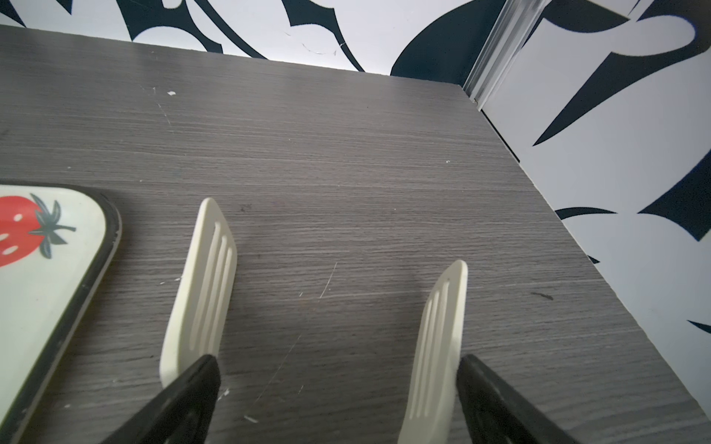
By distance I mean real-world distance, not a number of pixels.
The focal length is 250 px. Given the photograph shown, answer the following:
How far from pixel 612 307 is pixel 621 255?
101mm

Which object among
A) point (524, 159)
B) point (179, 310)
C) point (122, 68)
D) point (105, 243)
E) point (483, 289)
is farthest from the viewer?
point (524, 159)

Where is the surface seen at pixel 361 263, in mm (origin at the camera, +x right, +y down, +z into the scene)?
(16, 27, 182)

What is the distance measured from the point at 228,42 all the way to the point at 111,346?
1.280 ft

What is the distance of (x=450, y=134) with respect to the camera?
0.315 metres

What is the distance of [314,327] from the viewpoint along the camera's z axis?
15.2cm

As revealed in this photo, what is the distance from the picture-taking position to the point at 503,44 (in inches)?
14.43

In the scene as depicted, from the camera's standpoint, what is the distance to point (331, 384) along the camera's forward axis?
0.446 ft

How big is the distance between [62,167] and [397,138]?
30.2cm

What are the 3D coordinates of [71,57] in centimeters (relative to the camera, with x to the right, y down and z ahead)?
(-30.4, -17.9, 28.3)

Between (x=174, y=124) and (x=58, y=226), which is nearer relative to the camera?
(x=58, y=226)

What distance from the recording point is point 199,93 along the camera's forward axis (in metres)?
0.280

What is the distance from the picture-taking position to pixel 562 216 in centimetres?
31.3

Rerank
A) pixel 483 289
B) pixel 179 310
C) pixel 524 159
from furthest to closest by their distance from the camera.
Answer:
pixel 524 159 > pixel 483 289 > pixel 179 310

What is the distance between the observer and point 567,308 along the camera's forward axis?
0.190m

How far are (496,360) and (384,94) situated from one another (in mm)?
316

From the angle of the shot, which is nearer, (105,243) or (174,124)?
(105,243)

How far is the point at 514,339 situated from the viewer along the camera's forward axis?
0.168 m

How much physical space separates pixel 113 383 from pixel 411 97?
1.316 ft

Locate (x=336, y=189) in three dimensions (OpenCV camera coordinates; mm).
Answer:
(-3, -30, 224)

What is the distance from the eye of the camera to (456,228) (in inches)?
8.66

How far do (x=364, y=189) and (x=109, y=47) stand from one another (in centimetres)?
36.1
